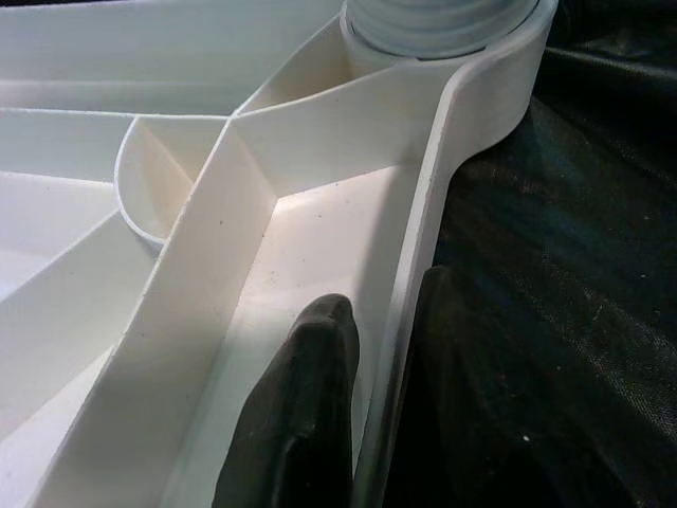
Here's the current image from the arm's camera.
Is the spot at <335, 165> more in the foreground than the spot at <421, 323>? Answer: no
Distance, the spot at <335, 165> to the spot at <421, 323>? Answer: ~8.1 centimeters
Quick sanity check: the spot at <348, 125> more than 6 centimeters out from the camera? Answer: yes
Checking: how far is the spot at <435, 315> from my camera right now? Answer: ~7.9 centimeters
